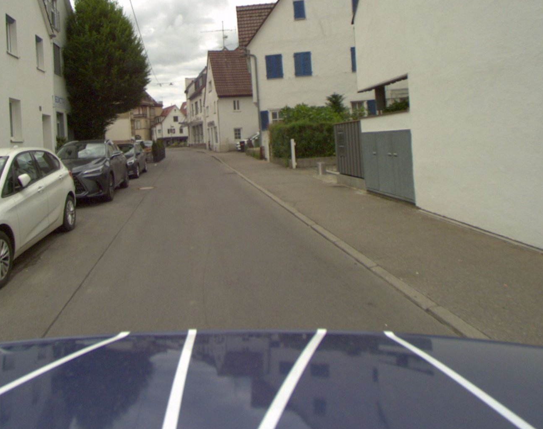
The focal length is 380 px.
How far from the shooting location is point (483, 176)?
5.33 m

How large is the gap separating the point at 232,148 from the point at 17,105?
2432cm

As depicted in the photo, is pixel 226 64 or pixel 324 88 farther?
pixel 226 64

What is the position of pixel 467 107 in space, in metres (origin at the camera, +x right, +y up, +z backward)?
(2.46, 1.41, -5.39)

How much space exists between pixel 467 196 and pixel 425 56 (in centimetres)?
214

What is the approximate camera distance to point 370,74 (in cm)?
788

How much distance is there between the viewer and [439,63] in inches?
226

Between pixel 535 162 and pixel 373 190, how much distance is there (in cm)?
397

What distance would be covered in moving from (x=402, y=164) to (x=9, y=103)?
10230mm

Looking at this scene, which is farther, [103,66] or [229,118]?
[229,118]

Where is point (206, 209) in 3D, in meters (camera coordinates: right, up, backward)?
(-1.50, 0.11, -8.71)

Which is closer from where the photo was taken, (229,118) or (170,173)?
(170,173)

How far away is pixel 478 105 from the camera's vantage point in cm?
520

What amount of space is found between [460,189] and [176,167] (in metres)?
16.6

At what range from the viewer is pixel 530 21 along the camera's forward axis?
4.25 m

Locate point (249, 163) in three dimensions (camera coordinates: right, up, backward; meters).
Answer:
(-1.21, 2.63, -19.88)

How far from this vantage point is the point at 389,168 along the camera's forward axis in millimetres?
7685

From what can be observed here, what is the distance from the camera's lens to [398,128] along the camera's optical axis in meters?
7.11

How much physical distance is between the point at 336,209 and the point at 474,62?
373cm

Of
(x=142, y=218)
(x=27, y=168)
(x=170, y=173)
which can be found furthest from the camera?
(x=170, y=173)

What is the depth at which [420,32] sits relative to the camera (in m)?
6.08

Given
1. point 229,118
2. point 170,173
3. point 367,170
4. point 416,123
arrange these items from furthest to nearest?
point 229,118 → point 170,173 → point 367,170 → point 416,123

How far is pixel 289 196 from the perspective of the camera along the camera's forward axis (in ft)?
31.7
